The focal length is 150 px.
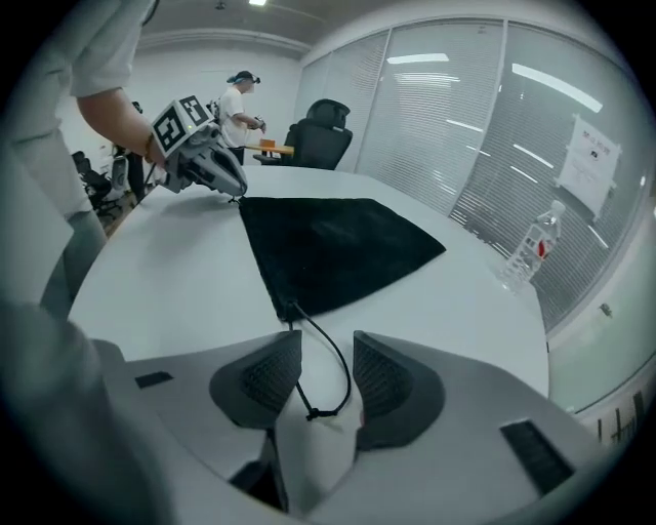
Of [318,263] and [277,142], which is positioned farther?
[277,142]

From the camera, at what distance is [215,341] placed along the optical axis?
0.310 ft

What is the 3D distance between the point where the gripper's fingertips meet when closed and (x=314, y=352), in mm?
18

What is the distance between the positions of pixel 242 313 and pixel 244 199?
0.812 feet

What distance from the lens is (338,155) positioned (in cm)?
101.4

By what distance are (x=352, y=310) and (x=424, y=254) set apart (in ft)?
0.61

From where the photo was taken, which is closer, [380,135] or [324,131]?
[324,131]

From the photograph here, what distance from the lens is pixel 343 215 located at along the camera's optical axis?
0.29 metres

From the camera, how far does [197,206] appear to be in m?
0.24

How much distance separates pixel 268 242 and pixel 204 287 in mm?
91

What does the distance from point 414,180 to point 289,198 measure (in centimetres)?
118.6

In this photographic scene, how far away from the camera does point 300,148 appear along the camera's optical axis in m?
0.81

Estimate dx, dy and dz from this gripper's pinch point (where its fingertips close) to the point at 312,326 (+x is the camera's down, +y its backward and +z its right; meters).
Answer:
(0.003, -0.017, -0.007)

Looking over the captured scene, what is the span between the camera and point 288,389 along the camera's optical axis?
0.09 meters

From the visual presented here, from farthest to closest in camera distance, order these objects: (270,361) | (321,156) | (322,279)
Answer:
(321,156)
(322,279)
(270,361)

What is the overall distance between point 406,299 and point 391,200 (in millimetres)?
452

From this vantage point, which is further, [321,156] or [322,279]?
[321,156]

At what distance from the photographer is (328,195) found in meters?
0.39

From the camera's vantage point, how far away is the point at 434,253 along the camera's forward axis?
0.838ft

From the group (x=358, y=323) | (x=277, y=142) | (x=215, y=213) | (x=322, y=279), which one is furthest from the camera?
(x=277, y=142)

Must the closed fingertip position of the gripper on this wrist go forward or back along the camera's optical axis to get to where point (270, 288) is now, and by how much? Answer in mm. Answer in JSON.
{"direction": "forward", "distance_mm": 35}

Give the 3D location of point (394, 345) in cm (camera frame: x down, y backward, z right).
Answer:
(4.9, -7.9, 3.8)

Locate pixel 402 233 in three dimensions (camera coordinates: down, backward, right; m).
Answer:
(-0.052, -0.288, 0.146)

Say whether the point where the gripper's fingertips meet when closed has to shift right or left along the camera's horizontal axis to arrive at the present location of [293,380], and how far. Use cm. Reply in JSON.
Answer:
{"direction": "left", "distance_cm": 1.9}

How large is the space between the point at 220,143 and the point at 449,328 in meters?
0.47

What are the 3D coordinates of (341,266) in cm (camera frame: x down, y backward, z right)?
(0.8, -18.3, 1.6)

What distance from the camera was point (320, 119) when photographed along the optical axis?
0.73m
